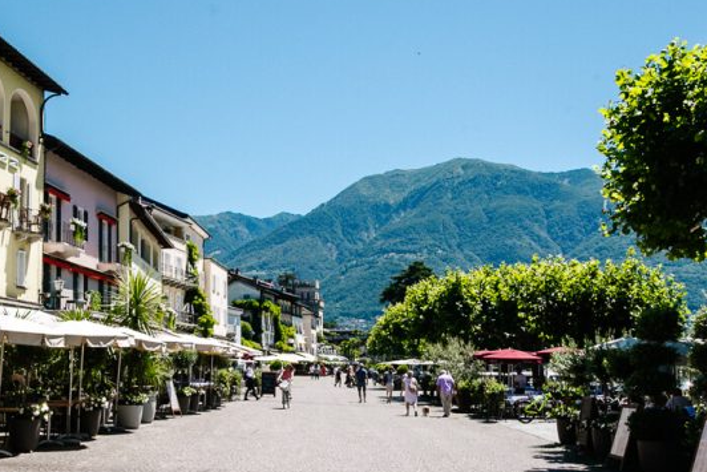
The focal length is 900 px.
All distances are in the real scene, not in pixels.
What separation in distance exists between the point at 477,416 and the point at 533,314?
930cm

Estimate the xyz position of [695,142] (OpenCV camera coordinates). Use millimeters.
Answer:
(5070, -1369, 13770)

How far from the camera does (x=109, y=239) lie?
44430mm

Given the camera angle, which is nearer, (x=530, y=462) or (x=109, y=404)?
(x=530, y=462)

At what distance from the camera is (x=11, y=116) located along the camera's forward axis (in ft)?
114

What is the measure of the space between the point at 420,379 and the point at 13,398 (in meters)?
45.9

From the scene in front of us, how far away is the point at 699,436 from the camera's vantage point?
14510 millimetres

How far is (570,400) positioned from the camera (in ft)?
77.4

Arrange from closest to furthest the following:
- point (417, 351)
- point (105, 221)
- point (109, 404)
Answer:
point (109, 404), point (105, 221), point (417, 351)

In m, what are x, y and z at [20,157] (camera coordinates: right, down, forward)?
(-12.78, -3.00, 34.24)

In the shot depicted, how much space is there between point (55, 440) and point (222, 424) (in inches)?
341

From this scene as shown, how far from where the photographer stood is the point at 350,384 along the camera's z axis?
78.2 meters

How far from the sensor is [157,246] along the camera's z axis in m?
55.4

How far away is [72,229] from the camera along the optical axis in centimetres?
3872

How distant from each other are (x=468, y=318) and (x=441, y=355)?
49.6 ft

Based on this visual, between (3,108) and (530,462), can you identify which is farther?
(3,108)

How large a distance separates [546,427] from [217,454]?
14.4m

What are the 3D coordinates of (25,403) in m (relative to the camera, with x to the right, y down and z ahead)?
(-6.67, 3.41, 17.95)

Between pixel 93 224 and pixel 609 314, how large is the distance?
79.3 ft

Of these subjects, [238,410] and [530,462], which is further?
[238,410]

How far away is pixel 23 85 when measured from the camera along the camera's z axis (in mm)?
34892

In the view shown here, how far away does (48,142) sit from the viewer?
36.4 m

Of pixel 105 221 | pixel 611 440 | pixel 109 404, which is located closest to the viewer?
pixel 611 440
